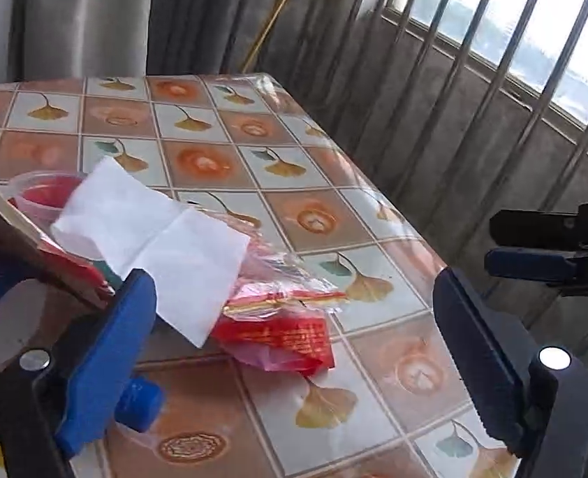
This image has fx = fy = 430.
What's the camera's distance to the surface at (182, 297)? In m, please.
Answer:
0.213 m
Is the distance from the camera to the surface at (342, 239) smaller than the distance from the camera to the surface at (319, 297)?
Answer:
no
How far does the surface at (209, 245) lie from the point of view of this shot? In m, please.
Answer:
0.275 m
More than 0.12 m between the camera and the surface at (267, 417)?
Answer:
yes
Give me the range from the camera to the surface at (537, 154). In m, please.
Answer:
0.983 m
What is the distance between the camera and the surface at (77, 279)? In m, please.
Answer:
0.194 m
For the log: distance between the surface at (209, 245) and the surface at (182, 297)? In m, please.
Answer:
0.067 m
